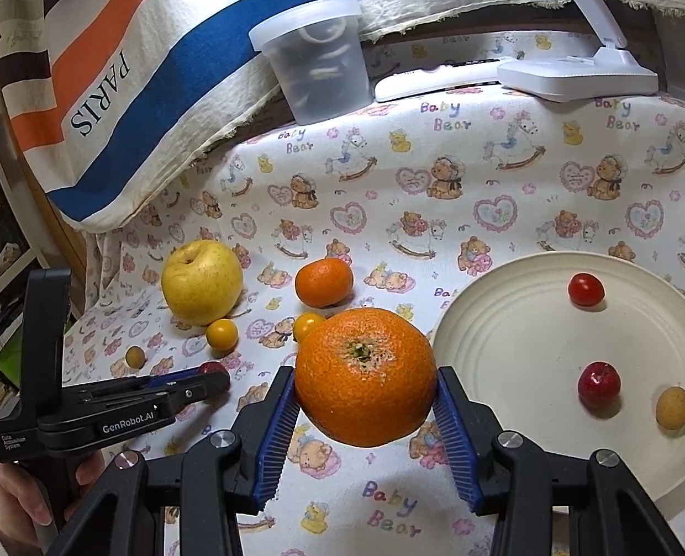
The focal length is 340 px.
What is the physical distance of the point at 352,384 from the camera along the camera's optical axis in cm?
9.6

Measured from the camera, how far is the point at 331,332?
0.110 m

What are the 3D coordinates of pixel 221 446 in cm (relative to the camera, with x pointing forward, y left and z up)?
(7.4, 3.1, -4.2)

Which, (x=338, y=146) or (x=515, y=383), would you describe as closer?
(x=515, y=383)

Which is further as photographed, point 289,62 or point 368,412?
point 289,62

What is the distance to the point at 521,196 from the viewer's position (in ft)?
0.762

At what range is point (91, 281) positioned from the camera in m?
0.529

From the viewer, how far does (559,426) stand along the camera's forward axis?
14.4cm

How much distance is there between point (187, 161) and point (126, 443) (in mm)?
278

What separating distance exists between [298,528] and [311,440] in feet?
0.194

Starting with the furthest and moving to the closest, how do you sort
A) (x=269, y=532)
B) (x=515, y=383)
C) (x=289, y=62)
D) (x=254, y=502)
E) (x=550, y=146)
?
(x=289, y=62) > (x=550, y=146) > (x=515, y=383) > (x=269, y=532) > (x=254, y=502)

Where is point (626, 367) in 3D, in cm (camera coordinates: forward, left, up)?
(15.0, -17.5, -5.5)

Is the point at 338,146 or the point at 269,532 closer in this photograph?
the point at 269,532

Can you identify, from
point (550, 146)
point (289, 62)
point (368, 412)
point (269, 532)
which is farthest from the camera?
point (289, 62)

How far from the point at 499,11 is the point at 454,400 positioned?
357mm

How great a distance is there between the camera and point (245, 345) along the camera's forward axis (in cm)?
29.1

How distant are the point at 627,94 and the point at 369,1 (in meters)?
0.228

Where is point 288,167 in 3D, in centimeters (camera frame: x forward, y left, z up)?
(29.9, 5.0, 10.1)

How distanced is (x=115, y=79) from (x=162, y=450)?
15.19 inches

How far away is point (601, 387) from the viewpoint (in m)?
0.134

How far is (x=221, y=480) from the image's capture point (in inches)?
2.55

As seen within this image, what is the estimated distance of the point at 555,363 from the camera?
0.177 metres

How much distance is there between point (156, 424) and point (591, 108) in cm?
34.1
